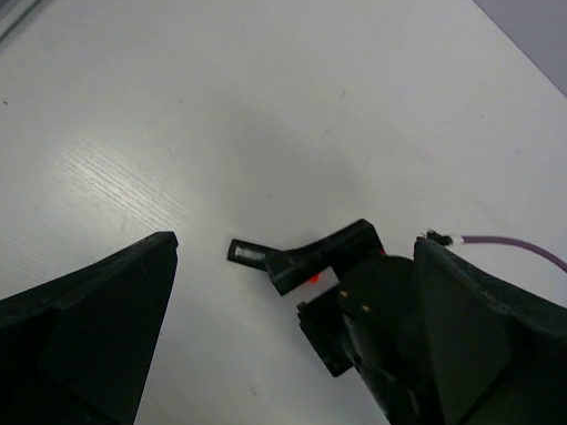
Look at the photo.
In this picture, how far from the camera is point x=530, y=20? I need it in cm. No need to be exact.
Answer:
60 centimetres
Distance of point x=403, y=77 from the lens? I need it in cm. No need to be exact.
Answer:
56 centimetres
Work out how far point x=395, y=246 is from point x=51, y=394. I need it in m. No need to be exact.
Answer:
0.49 metres
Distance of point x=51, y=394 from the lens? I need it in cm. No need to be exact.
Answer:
8 centimetres
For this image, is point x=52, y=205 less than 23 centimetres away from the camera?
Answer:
No
